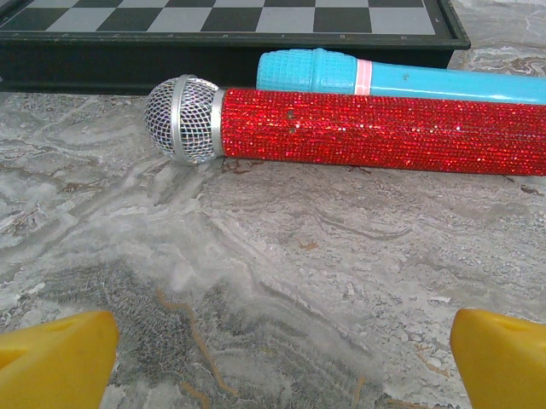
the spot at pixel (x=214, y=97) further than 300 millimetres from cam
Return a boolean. false
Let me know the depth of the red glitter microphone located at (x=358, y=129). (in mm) 179 millimetres
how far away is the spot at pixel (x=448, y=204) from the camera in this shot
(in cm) 18.7 centimetres
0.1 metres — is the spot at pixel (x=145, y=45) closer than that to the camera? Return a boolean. false
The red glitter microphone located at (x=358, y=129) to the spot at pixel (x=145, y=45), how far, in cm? 16.3 centimetres
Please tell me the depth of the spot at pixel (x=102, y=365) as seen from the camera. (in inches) 3.5 inches
